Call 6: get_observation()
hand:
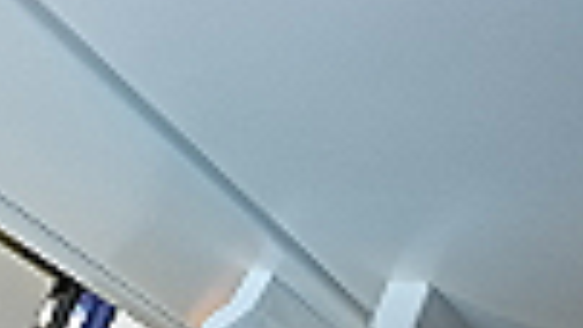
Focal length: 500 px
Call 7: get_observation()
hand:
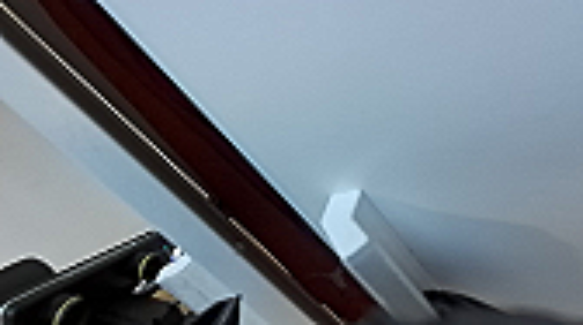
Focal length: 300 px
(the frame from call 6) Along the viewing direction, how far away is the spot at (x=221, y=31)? 0.093 m
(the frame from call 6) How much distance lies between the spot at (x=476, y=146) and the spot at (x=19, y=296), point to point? 2.195 m
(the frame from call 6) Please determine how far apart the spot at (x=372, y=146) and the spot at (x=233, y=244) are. 0.096 m
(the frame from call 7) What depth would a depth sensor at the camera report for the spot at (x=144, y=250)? 0.187 m
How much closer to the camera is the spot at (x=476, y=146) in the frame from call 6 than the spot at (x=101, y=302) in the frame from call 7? 0.089 m
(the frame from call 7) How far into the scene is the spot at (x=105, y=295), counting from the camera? 0.174 m
